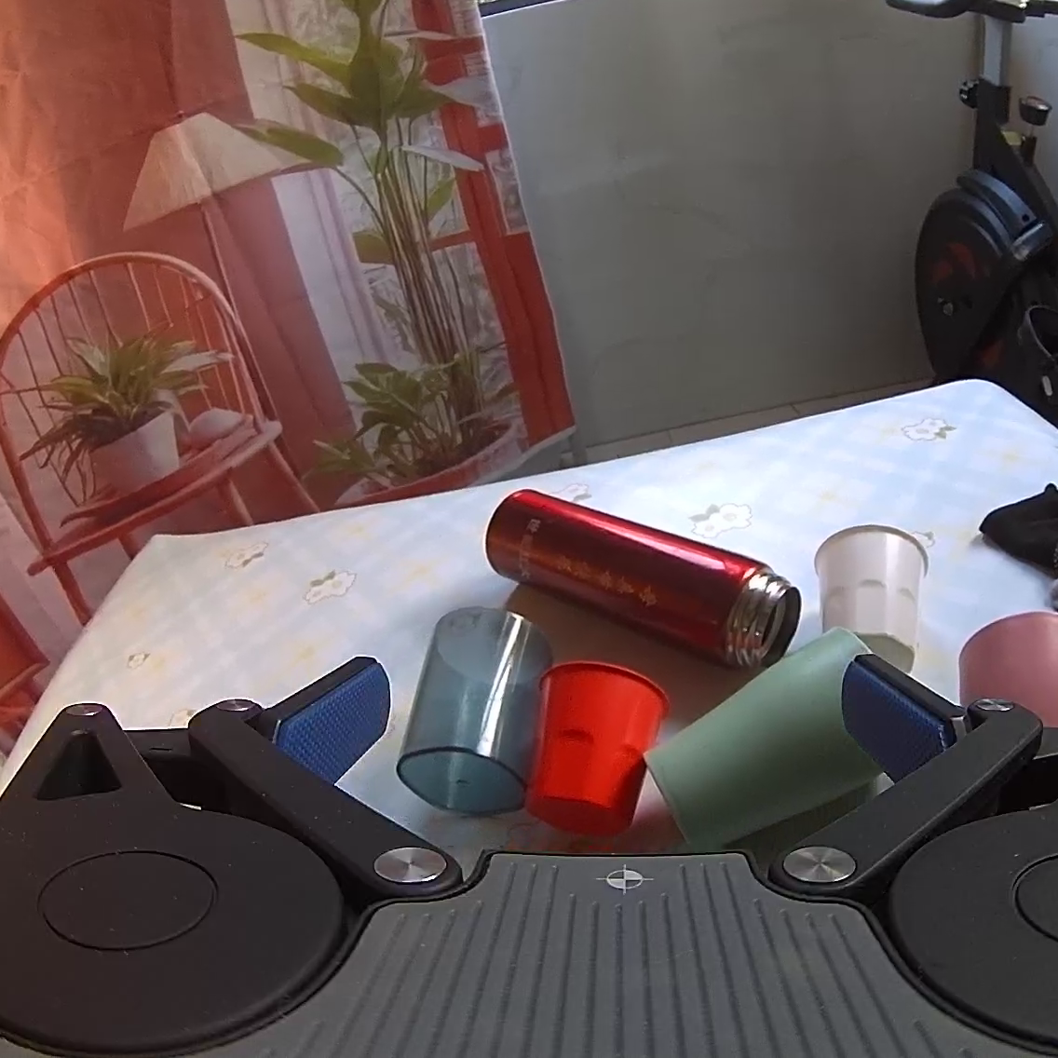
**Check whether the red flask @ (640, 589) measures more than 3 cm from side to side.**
yep

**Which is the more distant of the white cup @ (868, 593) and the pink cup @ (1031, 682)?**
The white cup is the farther one.

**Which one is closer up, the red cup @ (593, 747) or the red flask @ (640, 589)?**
Closer: the red cup

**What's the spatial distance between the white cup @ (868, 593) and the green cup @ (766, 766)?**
That's roughly 11.2 cm.

